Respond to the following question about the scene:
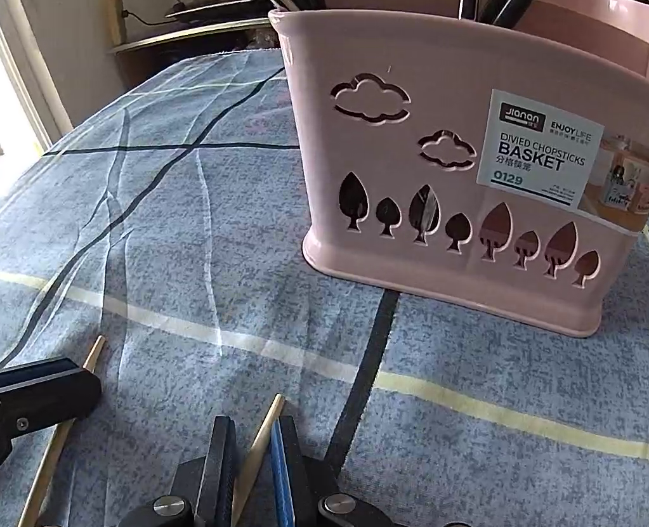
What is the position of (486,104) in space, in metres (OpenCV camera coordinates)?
(0.050, -0.049, 0.105)

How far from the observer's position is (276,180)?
22.9 cm

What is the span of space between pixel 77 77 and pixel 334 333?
137.2 centimetres

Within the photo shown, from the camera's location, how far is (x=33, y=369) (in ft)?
0.376

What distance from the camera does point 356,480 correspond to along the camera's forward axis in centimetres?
10.5

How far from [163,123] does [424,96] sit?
27.7 centimetres

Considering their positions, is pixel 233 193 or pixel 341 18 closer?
pixel 341 18

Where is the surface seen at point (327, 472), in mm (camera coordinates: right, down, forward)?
(2, 54, 93)

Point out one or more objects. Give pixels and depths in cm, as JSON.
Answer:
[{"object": "white label", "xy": [540, 150], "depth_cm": 10.7}]

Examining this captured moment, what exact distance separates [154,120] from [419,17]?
310mm

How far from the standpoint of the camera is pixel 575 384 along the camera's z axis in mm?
125

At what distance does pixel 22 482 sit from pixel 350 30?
0.637ft

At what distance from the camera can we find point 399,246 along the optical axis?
155mm

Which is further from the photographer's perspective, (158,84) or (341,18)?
(158,84)

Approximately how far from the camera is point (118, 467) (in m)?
0.106

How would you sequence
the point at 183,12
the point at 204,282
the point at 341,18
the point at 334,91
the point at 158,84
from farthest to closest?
the point at 183,12 > the point at 158,84 > the point at 204,282 > the point at 334,91 > the point at 341,18

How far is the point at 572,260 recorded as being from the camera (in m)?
0.129

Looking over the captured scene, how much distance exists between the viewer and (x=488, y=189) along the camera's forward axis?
125 millimetres
